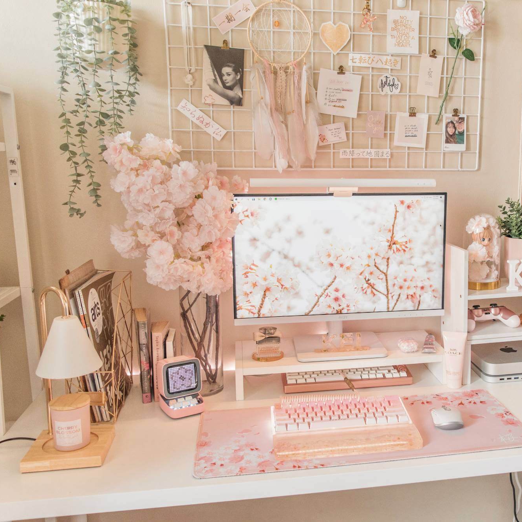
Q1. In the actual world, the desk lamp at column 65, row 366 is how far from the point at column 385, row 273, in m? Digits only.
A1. 0.78

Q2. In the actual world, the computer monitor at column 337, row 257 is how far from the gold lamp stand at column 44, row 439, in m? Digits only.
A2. 0.76

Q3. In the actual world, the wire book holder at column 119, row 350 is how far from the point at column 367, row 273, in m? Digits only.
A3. 0.61

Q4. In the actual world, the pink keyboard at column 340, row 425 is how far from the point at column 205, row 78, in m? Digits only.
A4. 0.89

